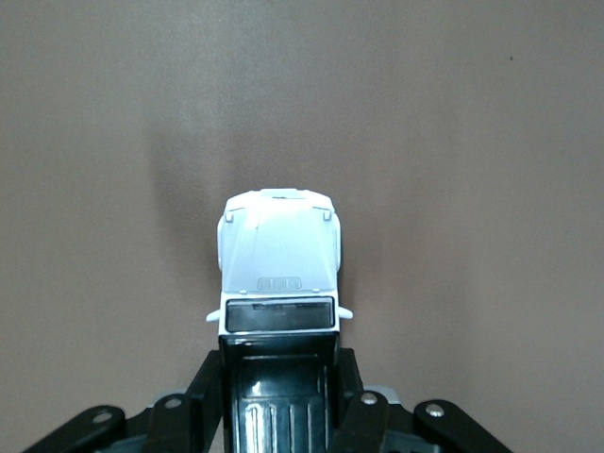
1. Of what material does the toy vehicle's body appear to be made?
Apparently hard plastic or painted metal.
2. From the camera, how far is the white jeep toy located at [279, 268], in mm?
149
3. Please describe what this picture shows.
A toy vehicle with a white front and a dark rear is positioned between the black jaws of a gripper, above a plain greyish-brown surface.
